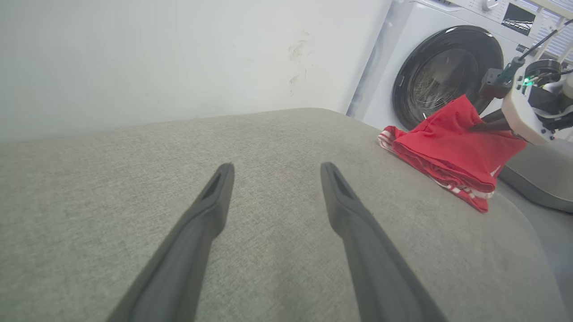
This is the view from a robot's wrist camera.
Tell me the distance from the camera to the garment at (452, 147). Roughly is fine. 0.34 m
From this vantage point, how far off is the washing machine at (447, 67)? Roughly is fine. 0.94 m
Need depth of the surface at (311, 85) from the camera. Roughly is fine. 0.84 m
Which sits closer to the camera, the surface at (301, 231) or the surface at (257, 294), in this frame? the surface at (257, 294)
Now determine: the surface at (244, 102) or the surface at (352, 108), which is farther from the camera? the surface at (352, 108)
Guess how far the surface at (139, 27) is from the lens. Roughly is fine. 0.39 m
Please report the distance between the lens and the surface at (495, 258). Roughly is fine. 0.22 m
